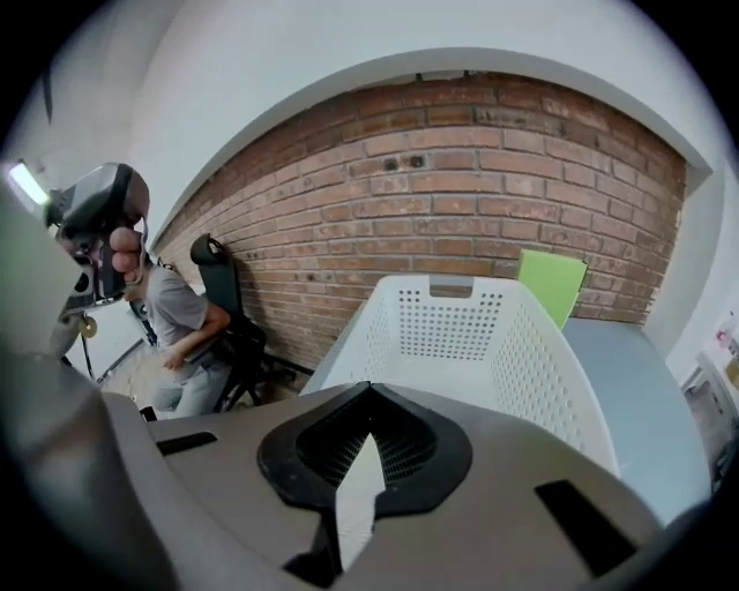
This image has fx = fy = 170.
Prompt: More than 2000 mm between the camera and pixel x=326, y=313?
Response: No.

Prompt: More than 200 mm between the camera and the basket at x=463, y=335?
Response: Yes.

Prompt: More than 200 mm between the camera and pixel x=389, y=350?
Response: Yes.

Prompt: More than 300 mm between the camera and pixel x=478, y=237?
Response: Yes.

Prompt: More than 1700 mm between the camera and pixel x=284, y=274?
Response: No.

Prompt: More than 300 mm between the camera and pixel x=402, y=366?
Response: Yes.

